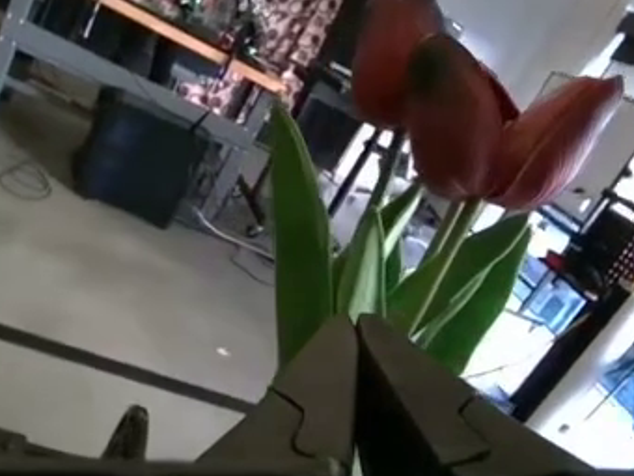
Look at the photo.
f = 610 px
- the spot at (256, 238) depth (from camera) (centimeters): 329.5
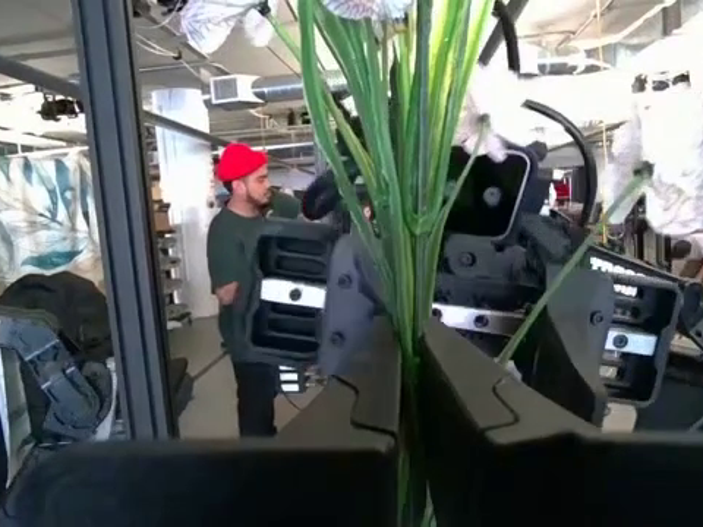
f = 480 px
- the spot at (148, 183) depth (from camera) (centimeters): 38.4
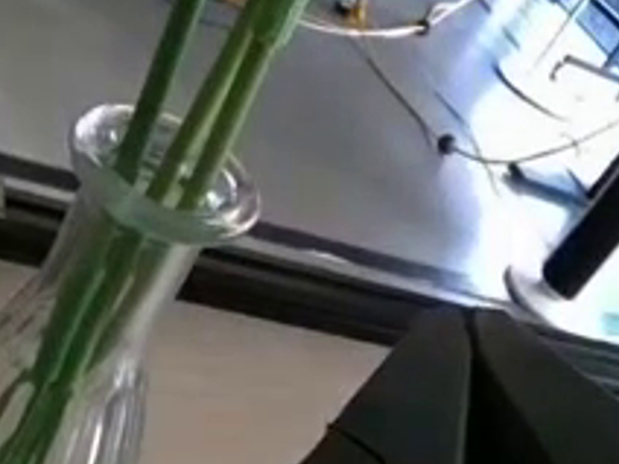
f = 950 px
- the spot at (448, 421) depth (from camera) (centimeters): 7.6
